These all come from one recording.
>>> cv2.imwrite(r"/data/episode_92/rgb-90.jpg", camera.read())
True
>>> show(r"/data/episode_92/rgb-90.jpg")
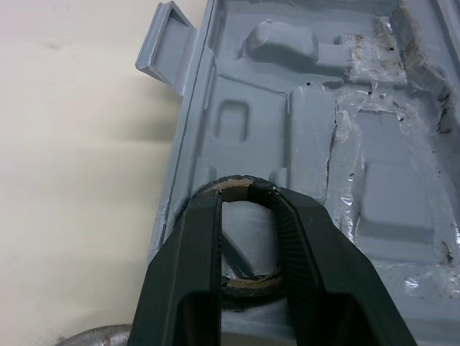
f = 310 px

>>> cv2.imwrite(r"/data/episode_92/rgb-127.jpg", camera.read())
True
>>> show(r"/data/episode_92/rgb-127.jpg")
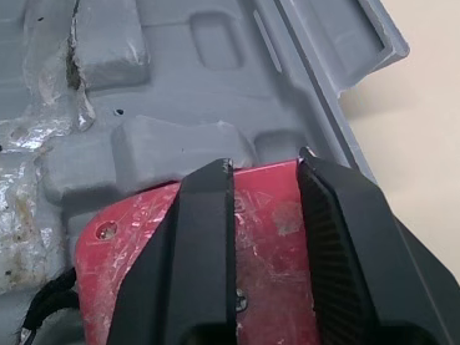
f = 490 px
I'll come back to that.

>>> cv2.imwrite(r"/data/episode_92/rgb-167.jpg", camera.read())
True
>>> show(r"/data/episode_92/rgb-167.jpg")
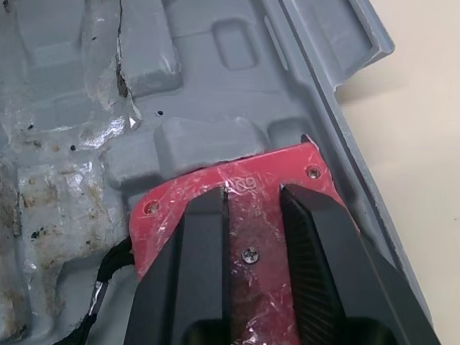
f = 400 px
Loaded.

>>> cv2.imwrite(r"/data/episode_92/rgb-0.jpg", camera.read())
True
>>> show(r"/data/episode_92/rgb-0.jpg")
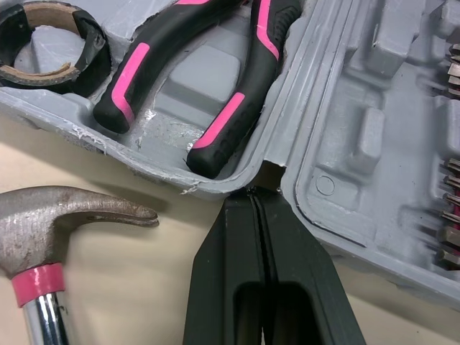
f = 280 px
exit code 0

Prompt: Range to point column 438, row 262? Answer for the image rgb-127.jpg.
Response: 70 millimeters

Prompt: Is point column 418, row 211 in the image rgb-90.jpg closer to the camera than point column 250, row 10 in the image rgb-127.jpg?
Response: yes

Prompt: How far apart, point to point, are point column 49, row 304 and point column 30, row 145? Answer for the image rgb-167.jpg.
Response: 53 millimeters

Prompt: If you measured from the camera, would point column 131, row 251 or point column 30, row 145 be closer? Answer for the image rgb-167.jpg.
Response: point column 131, row 251

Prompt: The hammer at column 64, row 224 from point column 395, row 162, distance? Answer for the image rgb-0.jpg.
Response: 125 millimeters

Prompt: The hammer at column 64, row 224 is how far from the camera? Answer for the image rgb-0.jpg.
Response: 93 millimeters

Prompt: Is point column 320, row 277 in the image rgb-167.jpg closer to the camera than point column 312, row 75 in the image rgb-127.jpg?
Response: yes

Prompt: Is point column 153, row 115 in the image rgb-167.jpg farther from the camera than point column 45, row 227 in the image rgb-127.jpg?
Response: yes

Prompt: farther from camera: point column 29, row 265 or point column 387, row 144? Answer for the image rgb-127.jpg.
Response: point column 387, row 144

